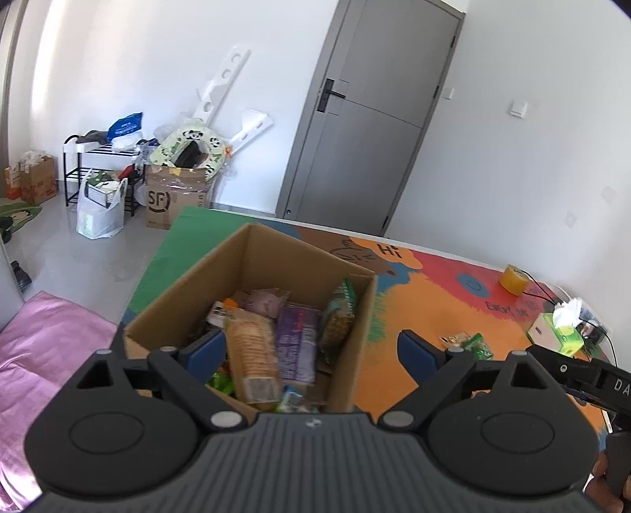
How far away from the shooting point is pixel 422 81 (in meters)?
1.642

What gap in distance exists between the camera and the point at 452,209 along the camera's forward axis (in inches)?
59.32

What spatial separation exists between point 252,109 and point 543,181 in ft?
5.382

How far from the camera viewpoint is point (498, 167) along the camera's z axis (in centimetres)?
117.7

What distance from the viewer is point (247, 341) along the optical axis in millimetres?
225

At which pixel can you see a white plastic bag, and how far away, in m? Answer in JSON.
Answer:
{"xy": [99, 213], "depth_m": 1.332}

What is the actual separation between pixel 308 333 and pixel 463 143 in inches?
64.34

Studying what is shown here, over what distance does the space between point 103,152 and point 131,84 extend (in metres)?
0.491

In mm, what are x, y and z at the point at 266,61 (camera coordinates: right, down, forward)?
(-288, -1236, 1472)

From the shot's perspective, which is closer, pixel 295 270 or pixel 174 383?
pixel 174 383

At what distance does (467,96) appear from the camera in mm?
1403

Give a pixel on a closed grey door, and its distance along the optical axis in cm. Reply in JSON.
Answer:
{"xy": [367, 130], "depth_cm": 182.3}

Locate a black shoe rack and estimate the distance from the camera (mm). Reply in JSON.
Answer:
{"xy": [99, 158], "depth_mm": 1553}

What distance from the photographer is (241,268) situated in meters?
0.348

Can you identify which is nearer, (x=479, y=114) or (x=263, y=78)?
(x=479, y=114)

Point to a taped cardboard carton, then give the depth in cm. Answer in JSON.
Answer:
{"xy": [174, 199], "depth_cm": 156.8}

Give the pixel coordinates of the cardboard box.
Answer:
[357, 324]

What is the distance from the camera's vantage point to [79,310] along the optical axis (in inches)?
20.64

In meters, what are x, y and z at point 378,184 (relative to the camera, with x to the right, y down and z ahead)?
(0.476, -0.579, 2.063)

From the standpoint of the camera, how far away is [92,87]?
130.4 cm

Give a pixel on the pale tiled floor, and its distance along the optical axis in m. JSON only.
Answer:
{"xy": [79, 261], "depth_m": 1.226}

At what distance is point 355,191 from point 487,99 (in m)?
1.141

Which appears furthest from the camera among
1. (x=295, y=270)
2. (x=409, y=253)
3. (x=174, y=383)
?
(x=409, y=253)
